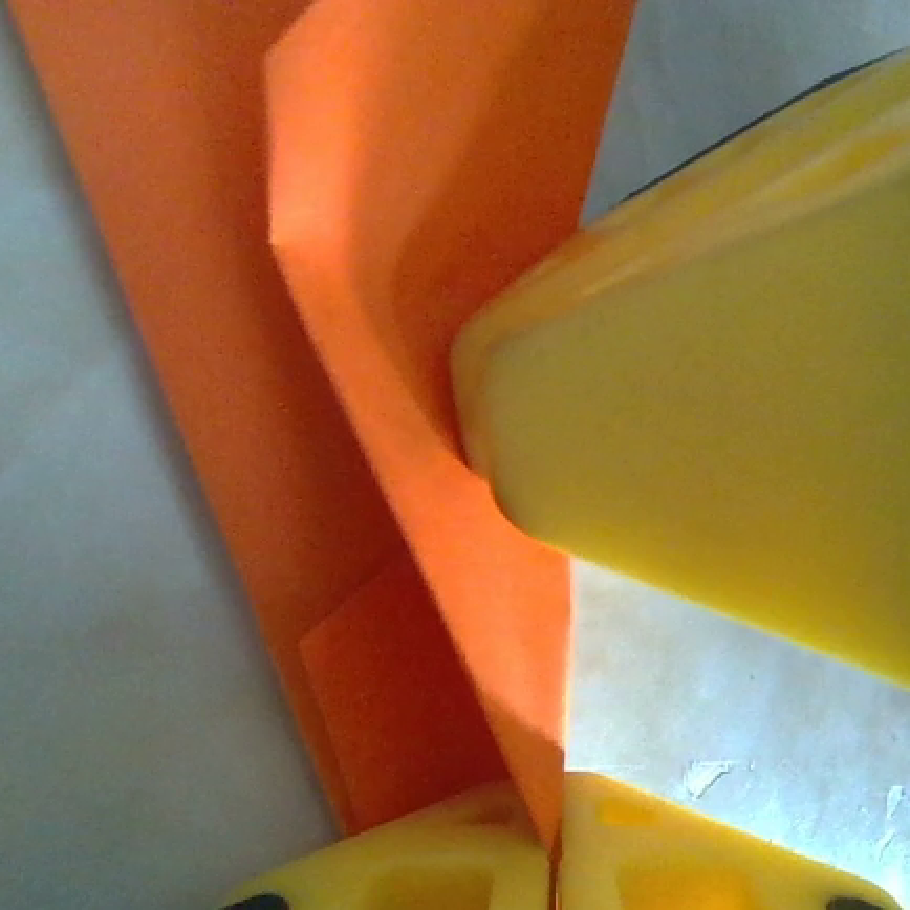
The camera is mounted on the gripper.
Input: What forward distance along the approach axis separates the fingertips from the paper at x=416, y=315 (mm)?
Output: approximately 6 mm
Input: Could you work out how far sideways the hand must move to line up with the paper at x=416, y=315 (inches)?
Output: 0.5 in left
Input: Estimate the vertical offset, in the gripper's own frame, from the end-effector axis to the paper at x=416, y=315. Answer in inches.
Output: 2.2 in up
